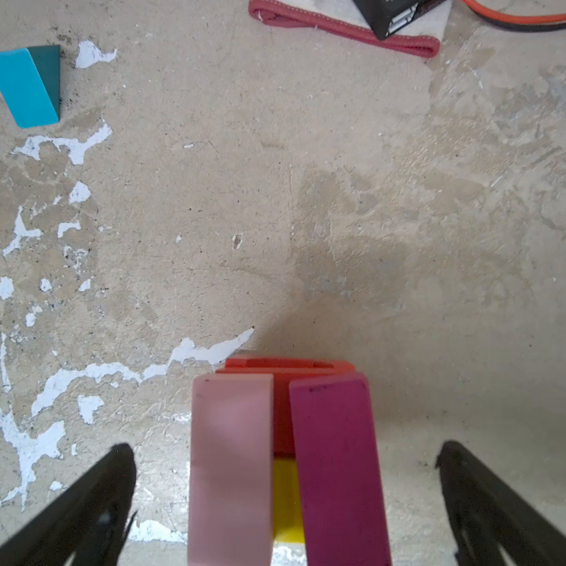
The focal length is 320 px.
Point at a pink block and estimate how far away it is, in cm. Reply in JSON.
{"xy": [346, 537], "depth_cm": 10.8}
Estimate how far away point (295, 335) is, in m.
0.19
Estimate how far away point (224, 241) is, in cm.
20.3
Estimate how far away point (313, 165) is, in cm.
20.7
